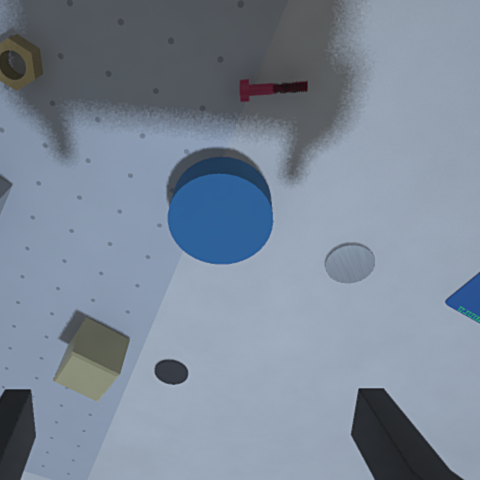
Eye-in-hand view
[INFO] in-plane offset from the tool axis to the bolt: 3.6 cm right, then 9.0 cm up.
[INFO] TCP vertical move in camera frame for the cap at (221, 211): Up.
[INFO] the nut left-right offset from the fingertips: 8.0 cm left.
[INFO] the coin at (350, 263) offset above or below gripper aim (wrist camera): 0.1 cm up.
